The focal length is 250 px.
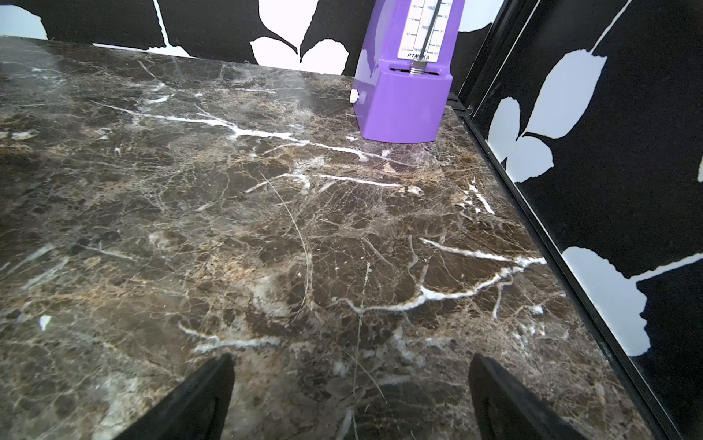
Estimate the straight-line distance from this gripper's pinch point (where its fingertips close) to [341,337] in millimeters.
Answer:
61

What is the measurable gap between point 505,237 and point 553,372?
10.2 centimetres

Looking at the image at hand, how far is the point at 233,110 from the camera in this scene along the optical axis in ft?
0.898

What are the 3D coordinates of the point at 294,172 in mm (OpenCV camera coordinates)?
(-50, -46, 233)

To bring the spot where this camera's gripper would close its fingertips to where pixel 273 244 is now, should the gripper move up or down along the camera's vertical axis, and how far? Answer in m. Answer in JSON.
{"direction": "up", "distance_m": 0.037}

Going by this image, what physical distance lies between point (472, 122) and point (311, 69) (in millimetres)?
274

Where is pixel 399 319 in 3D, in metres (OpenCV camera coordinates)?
(0.034, 0.059, 0.166)

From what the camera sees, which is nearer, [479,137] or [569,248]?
[569,248]

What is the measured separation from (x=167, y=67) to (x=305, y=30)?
0.179m

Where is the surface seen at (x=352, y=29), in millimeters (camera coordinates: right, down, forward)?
(7, -252, 341)

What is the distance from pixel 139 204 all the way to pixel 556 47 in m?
0.472

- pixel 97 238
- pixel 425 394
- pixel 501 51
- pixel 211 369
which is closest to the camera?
pixel 211 369

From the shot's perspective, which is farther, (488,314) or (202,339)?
(488,314)

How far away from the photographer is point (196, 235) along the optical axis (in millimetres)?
180

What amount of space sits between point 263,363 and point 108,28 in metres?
0.417

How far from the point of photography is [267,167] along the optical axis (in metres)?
0.231

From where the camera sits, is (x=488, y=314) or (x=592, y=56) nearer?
(x=488, y=314)

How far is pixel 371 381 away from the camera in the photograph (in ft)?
0.466

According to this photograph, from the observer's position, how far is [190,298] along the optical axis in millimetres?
156

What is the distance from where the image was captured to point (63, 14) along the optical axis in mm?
286

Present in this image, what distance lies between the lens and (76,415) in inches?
4.66

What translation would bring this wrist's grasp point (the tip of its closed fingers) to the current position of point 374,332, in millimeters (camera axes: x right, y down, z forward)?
(16, 14, 63)

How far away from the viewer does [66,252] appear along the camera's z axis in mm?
160

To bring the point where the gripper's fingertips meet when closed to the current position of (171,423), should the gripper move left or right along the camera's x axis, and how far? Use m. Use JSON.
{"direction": "left", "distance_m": 0.047}

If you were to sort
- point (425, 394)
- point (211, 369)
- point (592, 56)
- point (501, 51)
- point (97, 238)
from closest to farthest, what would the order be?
point (211, 369) → point (425, 394) → point (97, 238) → point (592, 56) → point (501, 51)

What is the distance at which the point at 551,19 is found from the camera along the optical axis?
310 millimetres

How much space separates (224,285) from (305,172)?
118 millimetres
